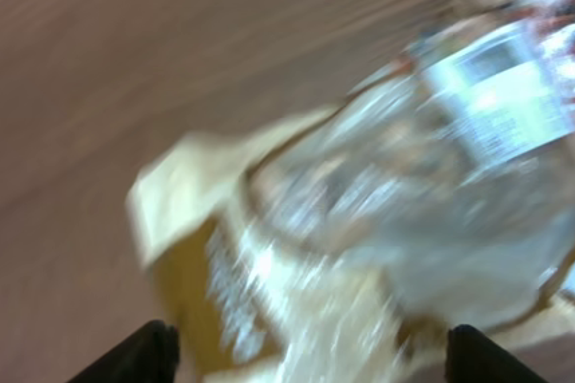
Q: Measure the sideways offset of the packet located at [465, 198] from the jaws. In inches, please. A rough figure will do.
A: Right: 2 inches.
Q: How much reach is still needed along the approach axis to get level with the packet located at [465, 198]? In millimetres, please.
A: About 87 millimetres.
